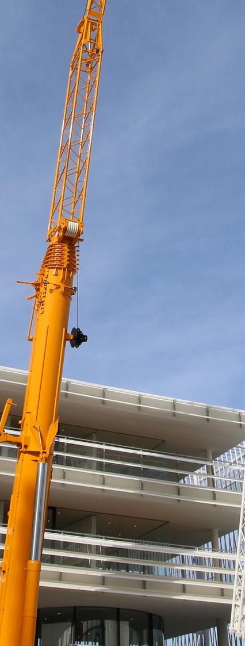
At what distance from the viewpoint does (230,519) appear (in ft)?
117

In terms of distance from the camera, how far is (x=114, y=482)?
32.5 meters

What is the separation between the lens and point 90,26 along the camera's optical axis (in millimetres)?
23031

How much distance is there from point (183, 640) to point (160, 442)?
22.7 metres

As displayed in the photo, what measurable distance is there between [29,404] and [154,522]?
67.5 feet

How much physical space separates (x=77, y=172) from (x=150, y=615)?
2021 centimetres

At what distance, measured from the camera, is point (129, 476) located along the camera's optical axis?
32928 millimetres

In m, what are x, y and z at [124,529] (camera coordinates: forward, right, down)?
(37.25, 0.09, 9.04)

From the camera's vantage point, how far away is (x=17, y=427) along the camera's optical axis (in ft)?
122

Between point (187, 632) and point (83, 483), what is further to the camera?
point (187, 632)

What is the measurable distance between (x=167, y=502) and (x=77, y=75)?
17767mm

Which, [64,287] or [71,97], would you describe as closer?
[64,287]

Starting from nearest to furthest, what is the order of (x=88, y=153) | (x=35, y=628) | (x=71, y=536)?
(x=35, y=628) → (x=88, y=153) → (x=71, y=536)

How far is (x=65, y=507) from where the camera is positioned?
34.8 m

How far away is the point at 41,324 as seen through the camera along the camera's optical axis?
1799cm

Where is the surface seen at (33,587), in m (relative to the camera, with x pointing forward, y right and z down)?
(16.09, -1.69, 4.97)

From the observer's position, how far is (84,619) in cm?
3273

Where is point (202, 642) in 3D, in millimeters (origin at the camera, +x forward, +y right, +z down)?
(52023, 4839, 19293)

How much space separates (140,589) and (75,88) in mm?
18363

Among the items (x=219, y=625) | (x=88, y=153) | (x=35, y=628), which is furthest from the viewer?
(x=219, y=625)

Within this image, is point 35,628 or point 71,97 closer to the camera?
point 35,628

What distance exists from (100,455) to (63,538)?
5870mm

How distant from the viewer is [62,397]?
110ft
